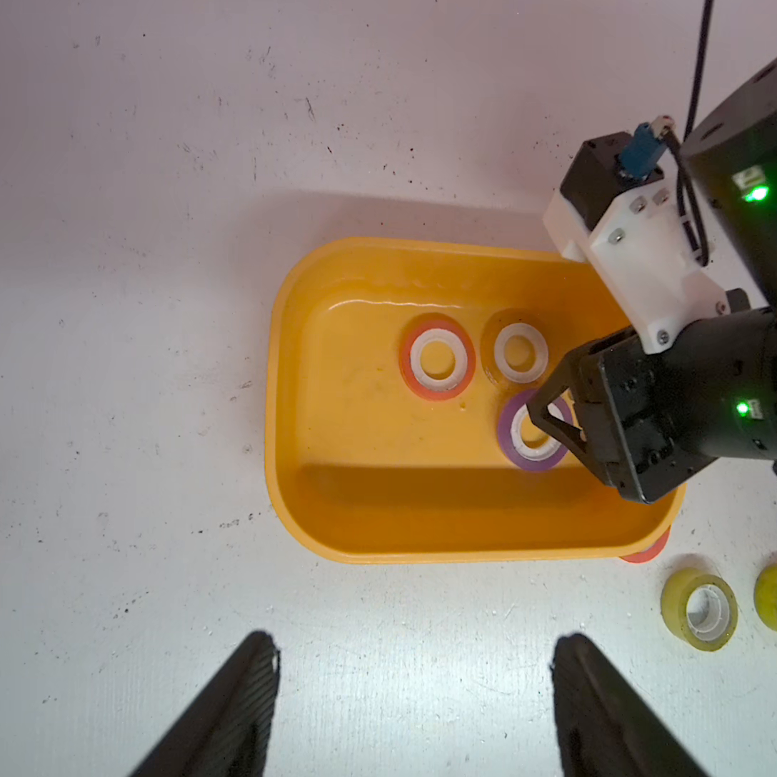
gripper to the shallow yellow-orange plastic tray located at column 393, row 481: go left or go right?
left

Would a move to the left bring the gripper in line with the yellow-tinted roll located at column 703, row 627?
Nope.

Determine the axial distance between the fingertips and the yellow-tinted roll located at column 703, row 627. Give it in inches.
6.7

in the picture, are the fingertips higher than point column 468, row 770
Yep.

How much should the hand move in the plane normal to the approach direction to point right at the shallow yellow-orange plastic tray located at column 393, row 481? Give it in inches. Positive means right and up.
-0.5, -4.2

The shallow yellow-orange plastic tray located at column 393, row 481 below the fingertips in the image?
Nope.

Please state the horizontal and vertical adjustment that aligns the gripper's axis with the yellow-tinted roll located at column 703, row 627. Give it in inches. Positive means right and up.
8.2, -8.1

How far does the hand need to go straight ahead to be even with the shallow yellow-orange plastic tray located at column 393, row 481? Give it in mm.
197

